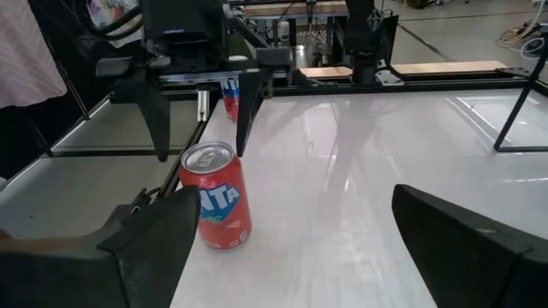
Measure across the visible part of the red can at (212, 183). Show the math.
Physical size ≈ 12.6 cm
Edge pixels: (205, 143), (224, 248)
Size in pixels = √((224 - 205)² + (248 - 143)²) = 107 px
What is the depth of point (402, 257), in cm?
31.3
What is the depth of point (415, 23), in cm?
406.6
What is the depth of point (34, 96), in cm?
166.0
